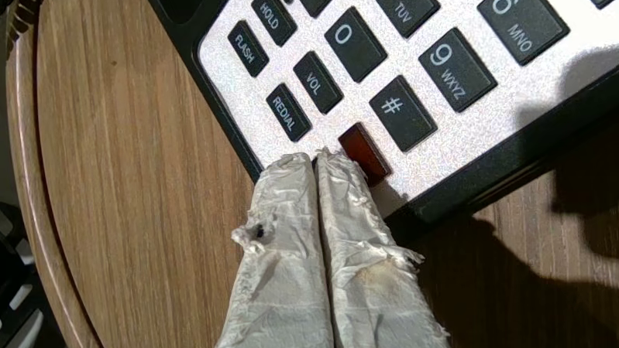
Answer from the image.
[request] What is the direct line distance between the surface at 221,261 and the surface at 599,212?
[reply] about 0.132 metres
[request] Need depth of the surface at 98,268 from the camera.
[reply] about 0.236 metres
[request] Where along the depth axis is the surface at 520,238, counting from the camera?
[reply] about 0.147 metres
[request] What's the camera depth reading for the surface at 39,151?
[reply] about 0.256 metres
[request] For the surface at 599,212 and the surface at 221,261, whose distance to the camera is larger?
[reply] the surface at 221,261
[request] In this picture, how far from the camera is the surface at 418,212?
[reply] about 0.121 metres
[request] Please tell me the depth of the surface at 338,347 as seen from the camera.
[reply] about 0.078 metres
